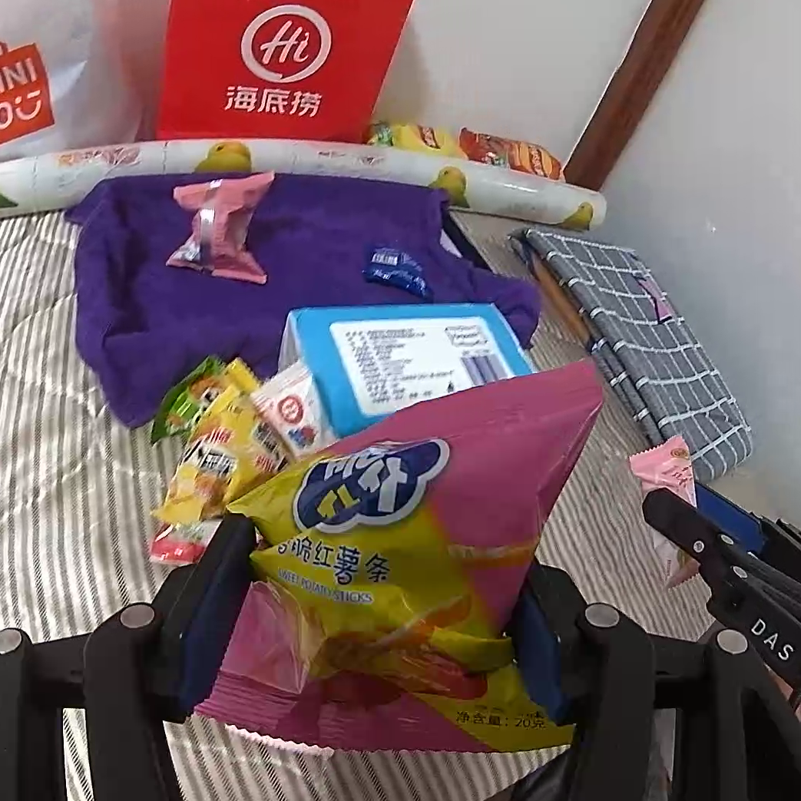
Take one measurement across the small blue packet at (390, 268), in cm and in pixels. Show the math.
True span ≈ 5.2 cm
Opposite edges: (368, 261), (426, 279)
Span in the image = √((426 - 368)² + (279 - 261)²) = 61 px
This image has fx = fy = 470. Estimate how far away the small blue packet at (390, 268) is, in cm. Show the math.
Depth = focal length · true span / span in the image = 470 · 5.2 / 61 = 40.1 cm
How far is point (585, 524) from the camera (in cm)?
31.8
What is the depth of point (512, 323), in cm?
37.3
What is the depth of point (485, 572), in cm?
8.5
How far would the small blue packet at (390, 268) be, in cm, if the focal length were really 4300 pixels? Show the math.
Depth = focal length · true span / span in the image = 4300 · 5.2 / 61 = 366.6 cm
